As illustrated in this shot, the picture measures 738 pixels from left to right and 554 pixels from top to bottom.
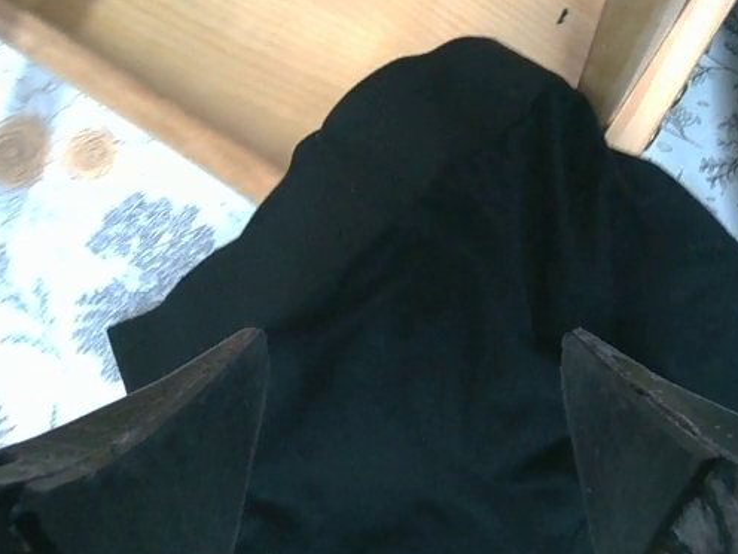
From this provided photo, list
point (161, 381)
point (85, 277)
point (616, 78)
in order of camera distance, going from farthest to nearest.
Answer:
point (85, 277) > point (616, 78) > point (161, 381)

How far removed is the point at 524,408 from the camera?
23.7cm

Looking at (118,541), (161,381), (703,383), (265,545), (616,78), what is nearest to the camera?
(118,541)

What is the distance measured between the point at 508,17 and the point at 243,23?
12.8 cm

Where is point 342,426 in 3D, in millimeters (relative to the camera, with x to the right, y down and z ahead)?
(-10, 58, 253)

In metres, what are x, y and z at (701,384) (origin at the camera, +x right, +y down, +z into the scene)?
(0.122, 0.039, 0.227)

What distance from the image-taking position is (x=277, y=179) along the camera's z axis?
251mm

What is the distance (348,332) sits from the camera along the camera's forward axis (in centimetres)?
24.6

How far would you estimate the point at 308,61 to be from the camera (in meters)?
0.31

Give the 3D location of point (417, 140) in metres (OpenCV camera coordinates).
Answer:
(0.018, -0.051, 0.240)

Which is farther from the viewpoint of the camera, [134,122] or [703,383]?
[134,122]

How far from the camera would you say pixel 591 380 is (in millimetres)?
121

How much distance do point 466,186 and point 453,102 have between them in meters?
0.03

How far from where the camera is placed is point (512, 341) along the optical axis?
0.23 meters

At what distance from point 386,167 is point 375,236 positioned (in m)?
0.03

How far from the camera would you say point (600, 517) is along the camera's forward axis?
0.12 m

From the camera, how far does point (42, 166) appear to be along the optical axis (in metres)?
0.33

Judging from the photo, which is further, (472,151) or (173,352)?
(173,352)

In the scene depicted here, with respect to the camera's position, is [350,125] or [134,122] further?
[134,122]

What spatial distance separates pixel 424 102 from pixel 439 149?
0.02 m

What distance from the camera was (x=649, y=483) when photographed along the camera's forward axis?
0.299 ft

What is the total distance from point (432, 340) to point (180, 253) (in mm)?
135

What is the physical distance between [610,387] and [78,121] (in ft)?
1.00
